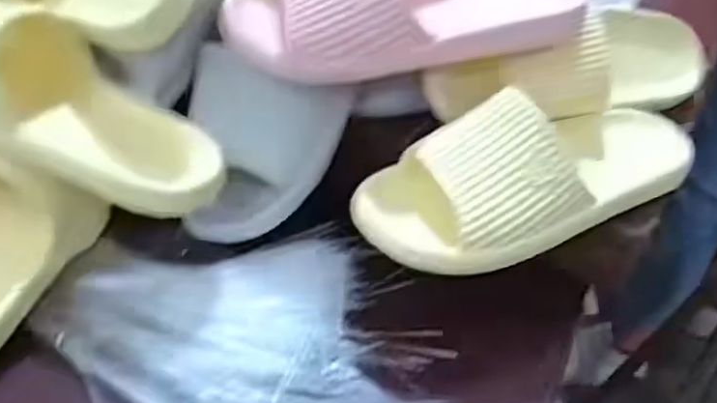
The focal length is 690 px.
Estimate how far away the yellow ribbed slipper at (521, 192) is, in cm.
48.7
